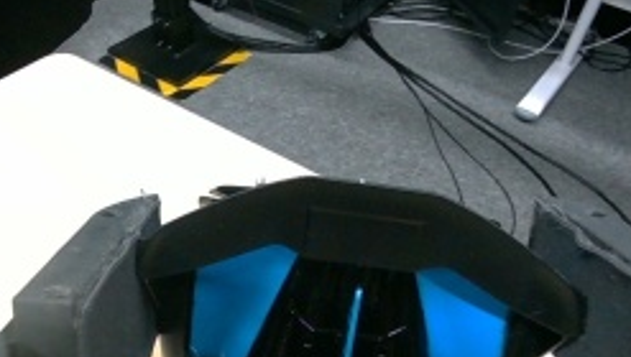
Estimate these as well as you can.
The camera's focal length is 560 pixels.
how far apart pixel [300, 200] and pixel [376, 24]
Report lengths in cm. 203.5 cm
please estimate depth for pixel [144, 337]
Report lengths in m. 0.084 m
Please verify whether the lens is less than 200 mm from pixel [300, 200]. yep
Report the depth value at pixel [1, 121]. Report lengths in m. 0.533 m
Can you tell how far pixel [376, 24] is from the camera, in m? 2.021 m
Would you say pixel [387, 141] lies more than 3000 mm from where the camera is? nope
